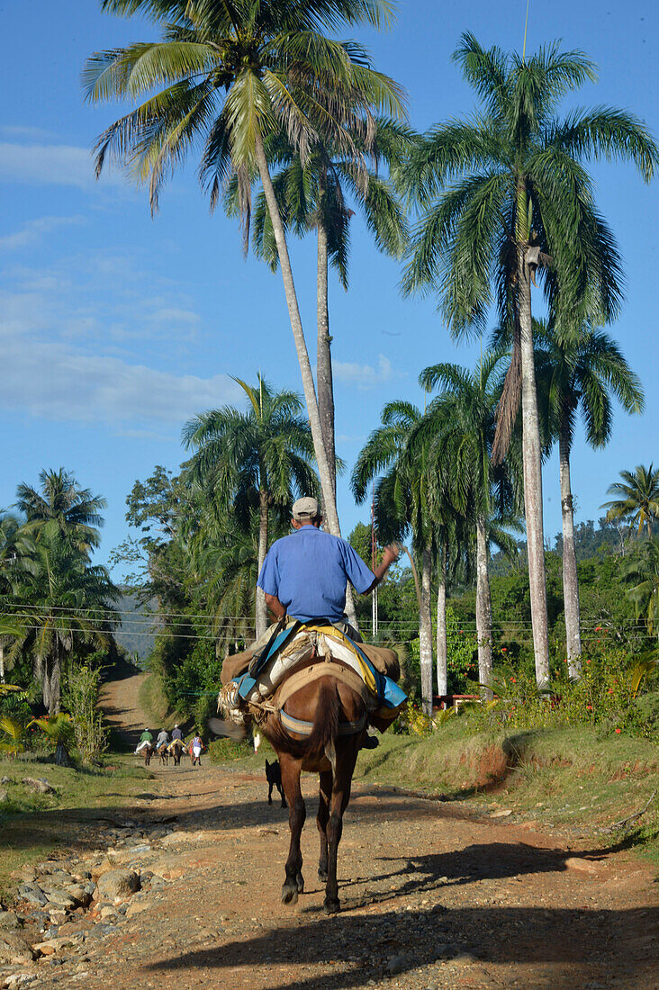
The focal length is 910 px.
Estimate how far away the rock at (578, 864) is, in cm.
812.5
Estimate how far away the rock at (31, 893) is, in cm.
869.5
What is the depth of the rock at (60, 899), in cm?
871.9
